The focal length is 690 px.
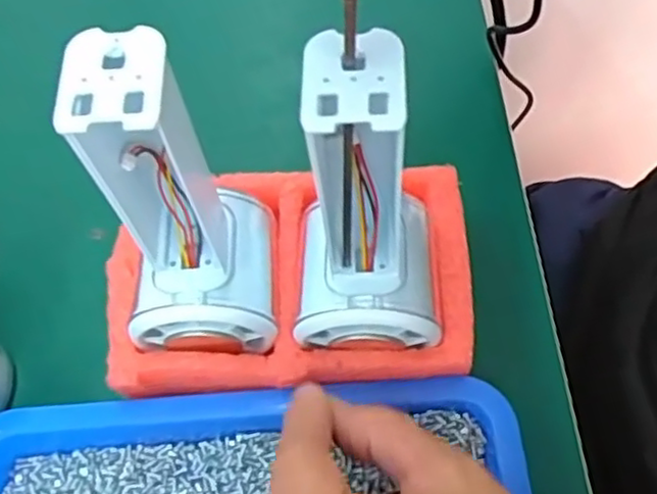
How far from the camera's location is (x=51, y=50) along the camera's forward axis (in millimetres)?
409

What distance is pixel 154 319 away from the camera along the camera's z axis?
0.252 meters

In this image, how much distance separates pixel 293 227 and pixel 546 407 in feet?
0.422

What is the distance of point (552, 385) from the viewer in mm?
292

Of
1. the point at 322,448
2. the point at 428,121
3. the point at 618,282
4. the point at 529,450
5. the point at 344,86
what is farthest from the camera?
the point at 618,282

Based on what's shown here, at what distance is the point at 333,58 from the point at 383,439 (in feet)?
0.370

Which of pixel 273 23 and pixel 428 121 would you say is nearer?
pixel 428 121

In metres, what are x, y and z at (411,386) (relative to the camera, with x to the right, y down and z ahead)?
(0.033, 0.055, 0.276)

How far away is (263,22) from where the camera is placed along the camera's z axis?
0.418 metres

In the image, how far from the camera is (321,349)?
0.268m

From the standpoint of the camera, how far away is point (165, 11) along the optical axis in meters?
0.430

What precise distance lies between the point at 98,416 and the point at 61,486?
0.104 feet

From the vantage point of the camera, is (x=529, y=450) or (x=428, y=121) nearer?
(x=529, y=450)

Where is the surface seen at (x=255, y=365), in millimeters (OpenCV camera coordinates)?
(-28, 46, 266)

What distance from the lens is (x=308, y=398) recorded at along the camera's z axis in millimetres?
219

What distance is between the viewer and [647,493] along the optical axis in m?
0.344

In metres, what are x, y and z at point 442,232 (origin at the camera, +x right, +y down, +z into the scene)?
(0.047, -0.006, 0.288)

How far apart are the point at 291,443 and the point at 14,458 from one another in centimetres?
14.2

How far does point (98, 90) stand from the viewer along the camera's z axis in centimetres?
17.4

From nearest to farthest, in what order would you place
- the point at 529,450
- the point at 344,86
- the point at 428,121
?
1. the point at 344,86
2. the point at 529,450
3. the point at 428,121

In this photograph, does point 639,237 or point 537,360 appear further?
point 639,237

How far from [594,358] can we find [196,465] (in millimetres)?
225

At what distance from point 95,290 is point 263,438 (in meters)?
0.118
